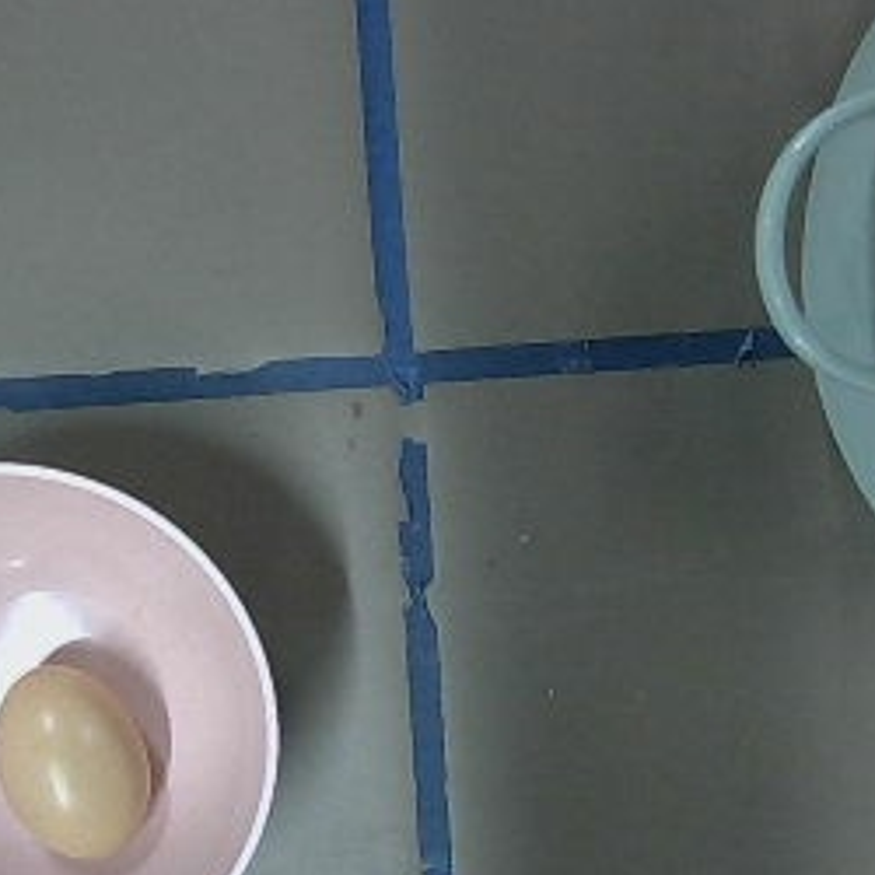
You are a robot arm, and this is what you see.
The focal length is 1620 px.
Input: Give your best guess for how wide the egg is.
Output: around 5.4cm
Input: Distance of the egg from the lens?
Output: around 47.0cm
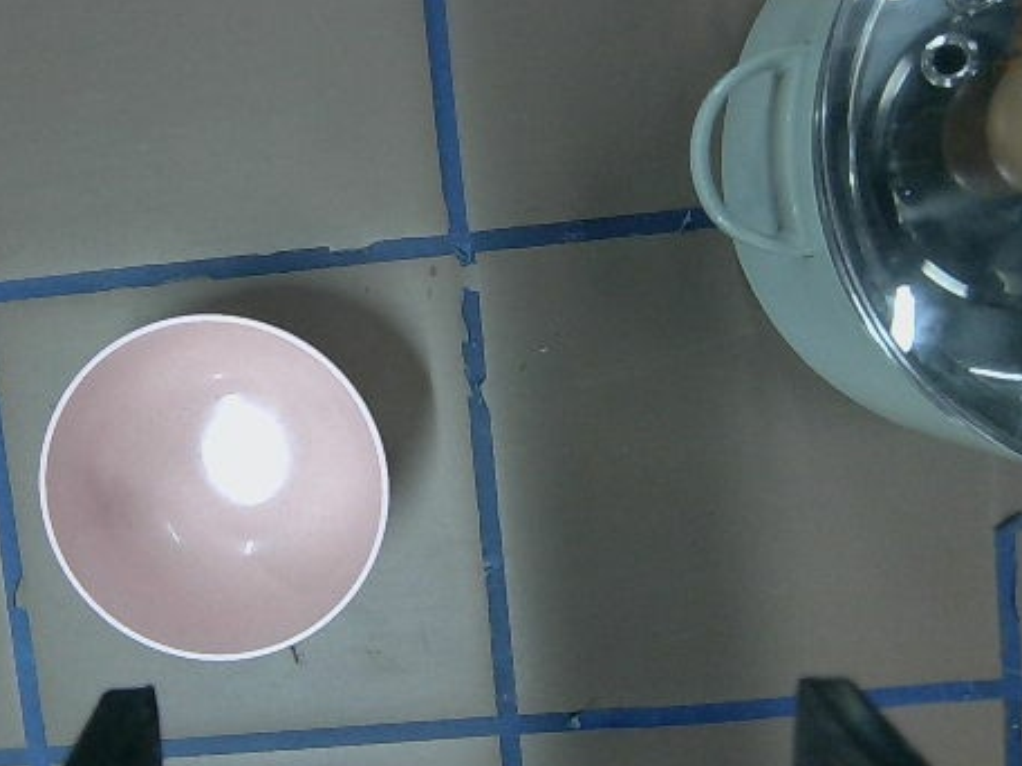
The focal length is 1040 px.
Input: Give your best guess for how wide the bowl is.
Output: around 14.8cm
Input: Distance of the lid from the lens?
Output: around 41.4cm
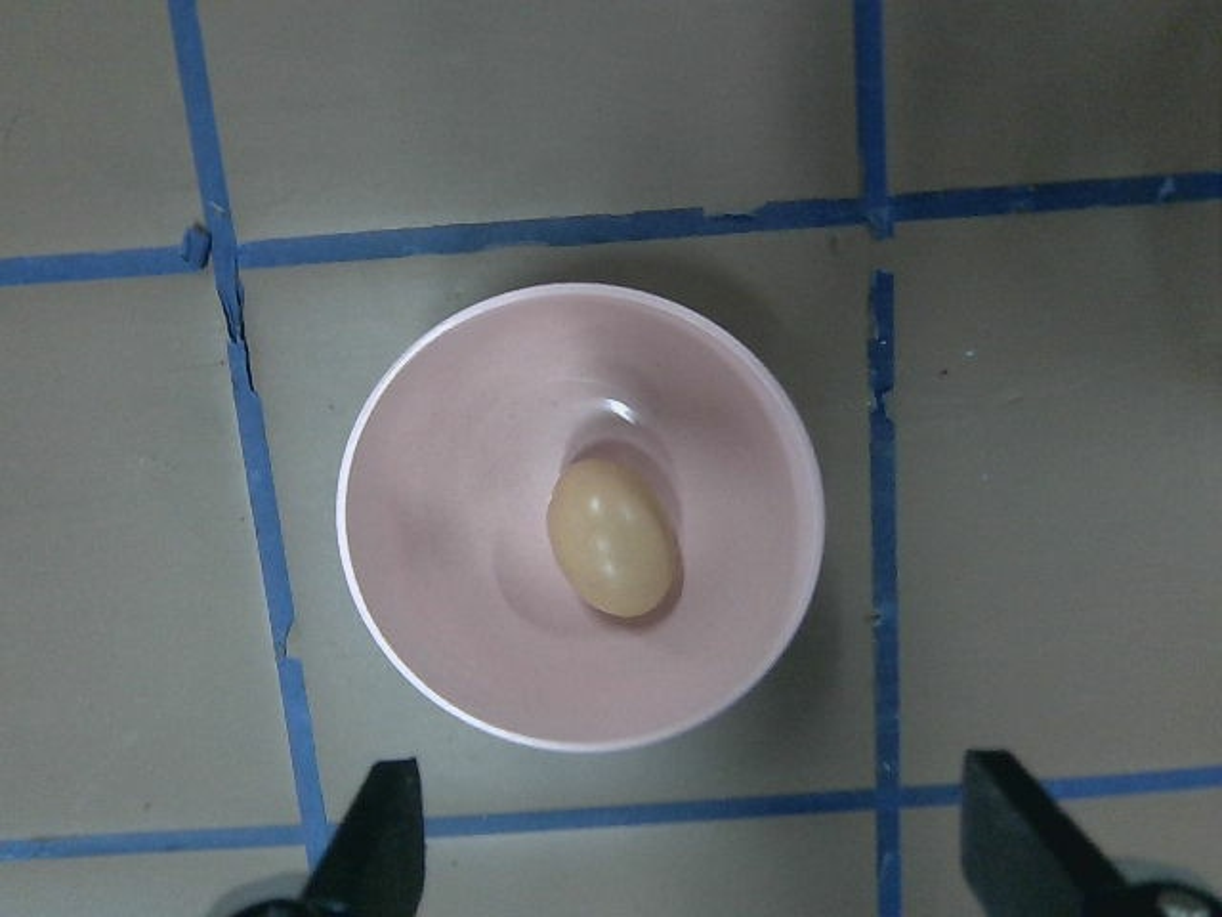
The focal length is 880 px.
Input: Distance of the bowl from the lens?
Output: around 32.2cm
